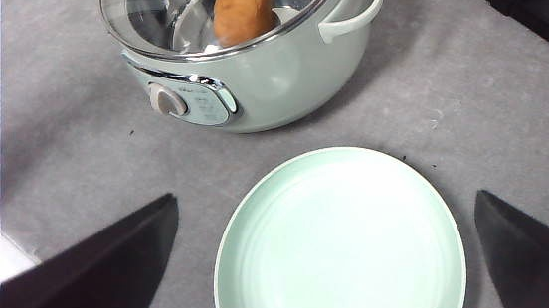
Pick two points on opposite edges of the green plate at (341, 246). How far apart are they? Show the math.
Physical span ≈ 19.4 cm
Edge pixels: (221, 242), (460, 242)
Span in the image = 460 - 221 = 239 px
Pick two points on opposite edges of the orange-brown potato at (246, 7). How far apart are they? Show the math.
Physical span ≈ 5.8 cm
Edge pixels: (214, 16), (270, 2)
Span in the image = √((270 - 214)² + (16 - 2)²) = 58 px
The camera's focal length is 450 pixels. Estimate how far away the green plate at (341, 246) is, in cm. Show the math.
Depth = focal length · physical span / span in the image = 450 · 19.4 / 239 = 36.5 cm
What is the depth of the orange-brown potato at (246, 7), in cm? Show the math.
Depth = focal length · physical span / span in the image = 450 · 5.8 / 58 = 45.0 cm
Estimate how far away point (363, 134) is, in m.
0.441
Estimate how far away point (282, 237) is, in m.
0.391
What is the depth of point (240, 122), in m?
0.416
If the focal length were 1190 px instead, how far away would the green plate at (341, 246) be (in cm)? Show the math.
Depth = focal length · physical span / span in the image = 1190 · 19.4 / 239 = 96.6 cm
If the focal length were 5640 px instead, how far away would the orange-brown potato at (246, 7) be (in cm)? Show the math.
Depth = focal length · physical span / span in the image = 5640 · 5.8 / 58 = 564.0 cm
